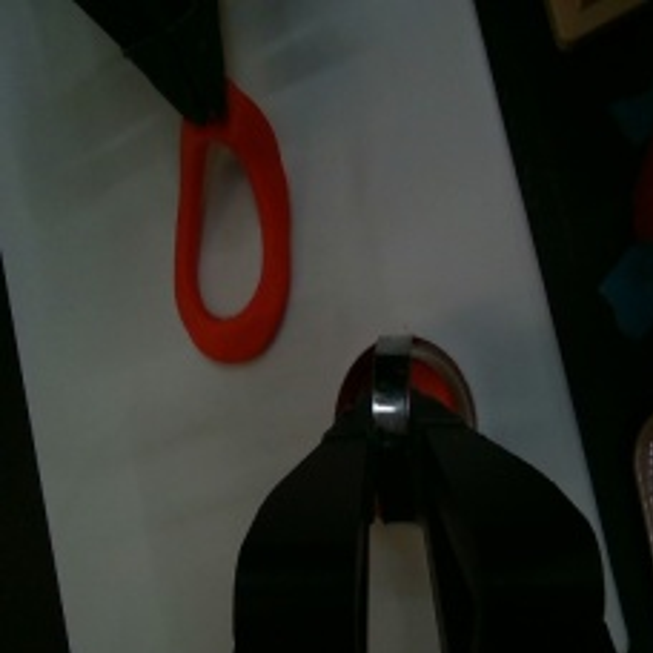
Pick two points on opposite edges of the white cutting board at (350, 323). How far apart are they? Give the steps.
Physical span ≈ 24.6 cm
Edge pixels: (27, 380), (543, 290)
Span in the image = √((543 − 27)² + (380 − 290)²) = 524 px
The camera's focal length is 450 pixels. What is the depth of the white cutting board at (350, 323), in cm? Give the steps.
Depth = focal length × physical span ÷ span in the image = 450 × 24.6 ÷ 524 = 21.1 cm
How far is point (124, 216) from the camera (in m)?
0.21
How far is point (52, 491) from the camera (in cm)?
22.0
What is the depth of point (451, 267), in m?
0.19
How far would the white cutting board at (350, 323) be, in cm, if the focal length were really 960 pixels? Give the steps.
Depth = focal length × physical span ÷ span in the image = 960 × 24.6 ÷ 524 = 45.1 cm
